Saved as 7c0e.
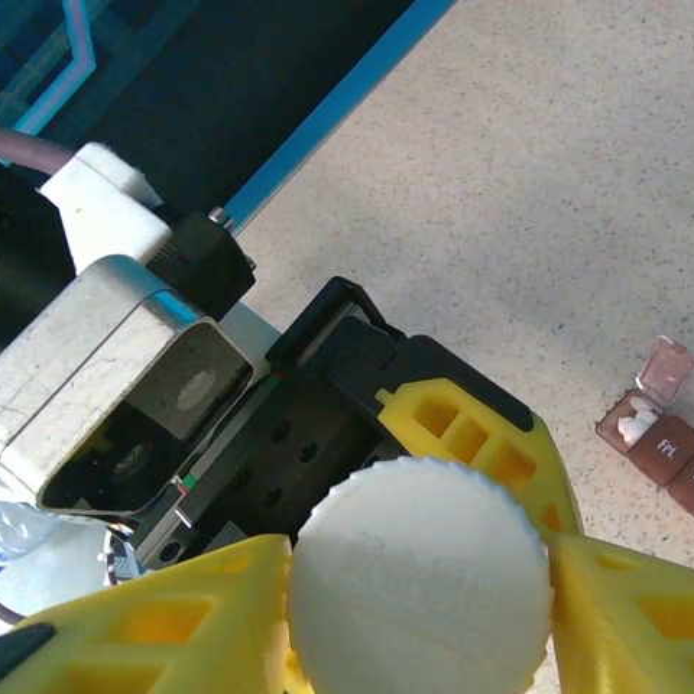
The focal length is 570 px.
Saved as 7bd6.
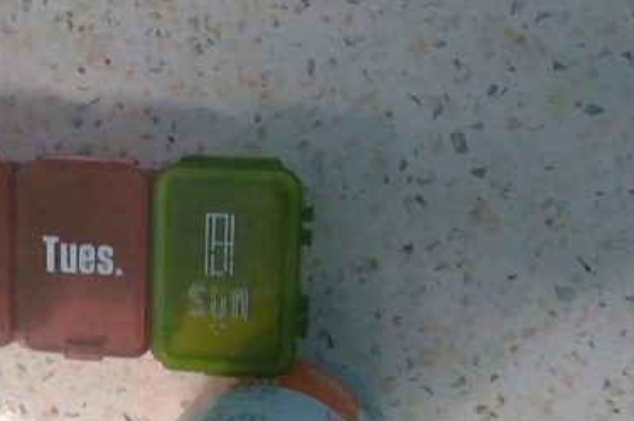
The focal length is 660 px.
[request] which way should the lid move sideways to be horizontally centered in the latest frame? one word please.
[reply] Right.
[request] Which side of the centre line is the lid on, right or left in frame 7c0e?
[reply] Right.
